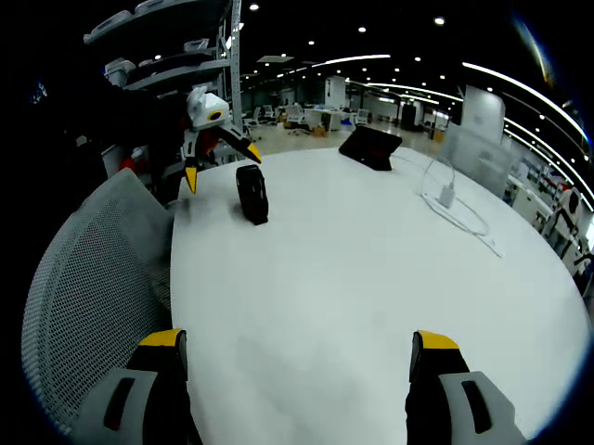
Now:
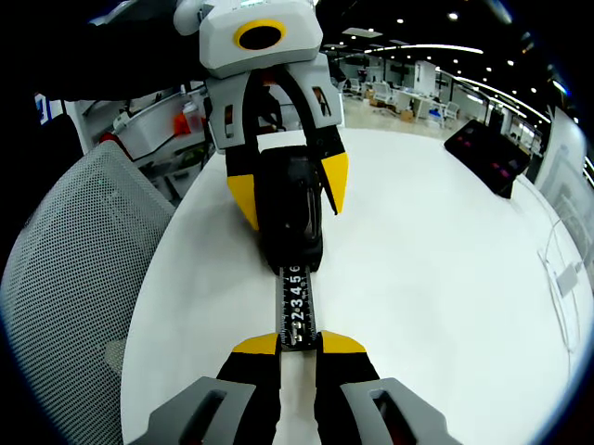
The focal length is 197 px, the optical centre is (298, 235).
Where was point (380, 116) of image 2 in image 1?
[294, 137]
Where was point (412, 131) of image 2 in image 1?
[324, 144]
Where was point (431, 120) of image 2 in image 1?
[343, 130]
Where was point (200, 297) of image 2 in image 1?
[216, 244]
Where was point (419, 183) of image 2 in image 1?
[317, 177]
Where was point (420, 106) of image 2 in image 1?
[332, 119]
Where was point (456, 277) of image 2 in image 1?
[342, 210]
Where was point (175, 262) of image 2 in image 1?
[192, 237]
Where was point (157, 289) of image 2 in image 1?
[185, 251]
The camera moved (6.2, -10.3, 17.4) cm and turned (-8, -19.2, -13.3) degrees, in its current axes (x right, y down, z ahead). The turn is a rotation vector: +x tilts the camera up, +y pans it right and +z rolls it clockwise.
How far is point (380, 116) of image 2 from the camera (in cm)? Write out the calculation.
In image 1: (294, 137)
Lens distortion: too large to triangulate
Estimated depth ≈ 285.9 cm
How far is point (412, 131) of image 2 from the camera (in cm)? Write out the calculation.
In image 1: (324, 144)
Lens distortion: too large to triangulate
Estimated depth ≈ 236.8 cm
